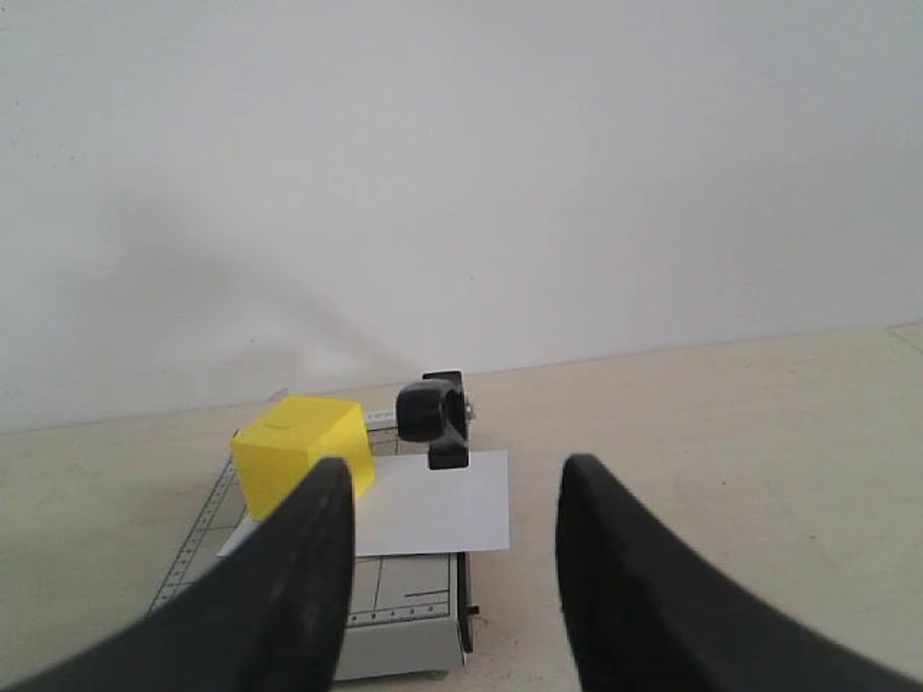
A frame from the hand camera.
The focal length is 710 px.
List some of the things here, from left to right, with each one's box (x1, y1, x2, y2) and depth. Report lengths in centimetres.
1. white paper sheet: [218, 451, 511, 556]; 45.9 cm
2. yellow cube: [232, 396, 375, 520]; 43.5 cm
3. black plastic part: [457, 552, 479, 653]; 40.9 cm

